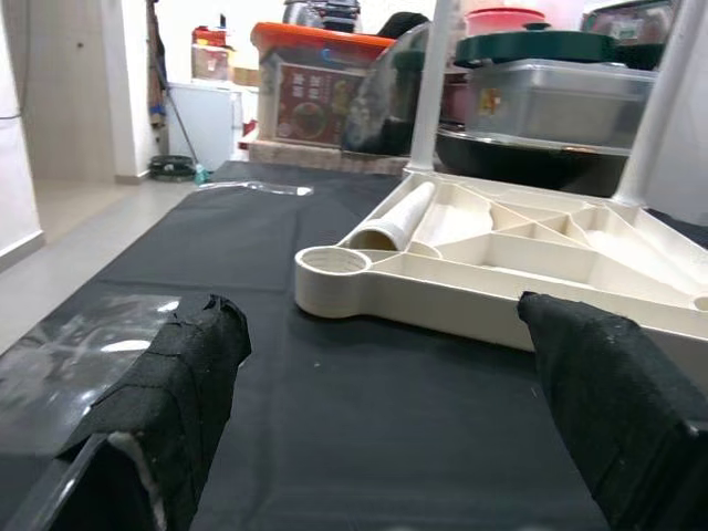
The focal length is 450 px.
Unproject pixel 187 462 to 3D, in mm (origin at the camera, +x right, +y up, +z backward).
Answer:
(-28, -33, -74)

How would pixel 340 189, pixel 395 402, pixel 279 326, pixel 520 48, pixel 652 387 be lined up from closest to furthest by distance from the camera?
1. pixel 652 387
2. pixel 395 402
3. pixel 279 326
4. pixel 340 189
5. pixel 520 48

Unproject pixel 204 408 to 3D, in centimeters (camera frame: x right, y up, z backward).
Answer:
(-2.8, -2.6, -8.0)

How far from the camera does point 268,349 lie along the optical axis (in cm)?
27.3

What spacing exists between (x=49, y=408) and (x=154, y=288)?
133mm

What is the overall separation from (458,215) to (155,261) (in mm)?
386

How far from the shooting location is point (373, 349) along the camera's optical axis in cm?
28.6

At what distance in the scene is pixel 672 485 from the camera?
0.062 metres

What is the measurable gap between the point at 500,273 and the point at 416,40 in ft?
3.363

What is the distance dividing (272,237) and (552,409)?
0.399m

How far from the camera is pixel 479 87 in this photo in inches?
39.03

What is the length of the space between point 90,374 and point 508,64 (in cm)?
88.9

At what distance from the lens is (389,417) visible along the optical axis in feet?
0.742

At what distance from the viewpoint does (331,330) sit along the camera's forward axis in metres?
0.302

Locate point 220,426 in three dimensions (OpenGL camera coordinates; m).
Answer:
(-0.027, -0.032, -0.088)

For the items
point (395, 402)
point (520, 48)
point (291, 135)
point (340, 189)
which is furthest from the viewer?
point (291, 135)

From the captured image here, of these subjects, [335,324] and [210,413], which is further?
[335,324]

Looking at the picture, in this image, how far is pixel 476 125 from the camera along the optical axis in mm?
1007

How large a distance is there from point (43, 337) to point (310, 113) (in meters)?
1.025

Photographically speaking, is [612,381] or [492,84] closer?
[612,381]

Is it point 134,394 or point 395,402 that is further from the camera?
point 395,402

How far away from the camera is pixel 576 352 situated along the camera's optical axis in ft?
0.273

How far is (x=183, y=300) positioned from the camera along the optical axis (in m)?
0.317
